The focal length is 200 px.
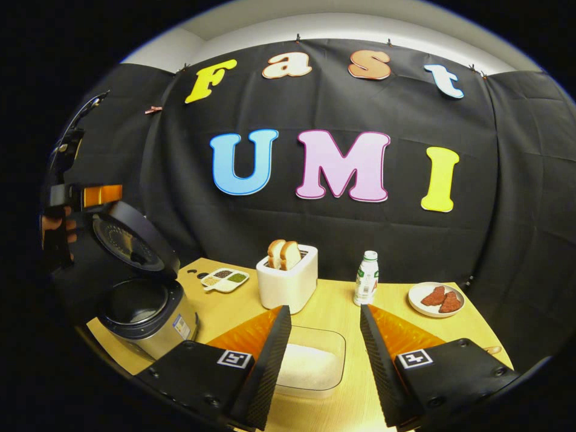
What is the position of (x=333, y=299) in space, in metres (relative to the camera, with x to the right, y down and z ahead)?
(0.141, 0.318, 0.583)

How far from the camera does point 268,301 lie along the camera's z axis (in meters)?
0.52

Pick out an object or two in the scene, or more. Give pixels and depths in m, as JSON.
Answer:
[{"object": "rice tub", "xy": [310, 364], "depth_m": 0.283}]

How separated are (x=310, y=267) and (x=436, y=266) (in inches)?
25.32

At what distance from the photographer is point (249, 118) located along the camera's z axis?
0.77 metres

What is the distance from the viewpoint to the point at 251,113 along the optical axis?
2.506ft

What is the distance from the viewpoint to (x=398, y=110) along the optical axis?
632 millimetres

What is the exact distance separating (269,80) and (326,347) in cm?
116.9

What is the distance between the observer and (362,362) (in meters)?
0.29

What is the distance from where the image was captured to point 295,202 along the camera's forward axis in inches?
31.59

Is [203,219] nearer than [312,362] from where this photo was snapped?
No

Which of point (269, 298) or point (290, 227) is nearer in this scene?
point (269, 298)

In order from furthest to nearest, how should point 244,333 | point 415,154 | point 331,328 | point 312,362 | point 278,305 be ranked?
point 415,154
point 278,305
point 331,328
point 312,362
point 244,333

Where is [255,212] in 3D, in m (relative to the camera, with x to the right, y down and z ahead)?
(-0.144, -0.018, 0.847)

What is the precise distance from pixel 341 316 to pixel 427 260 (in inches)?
21.48

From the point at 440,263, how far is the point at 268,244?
83.1 centimetres

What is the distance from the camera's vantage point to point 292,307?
501 mm

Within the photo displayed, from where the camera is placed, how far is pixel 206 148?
2.657 feet
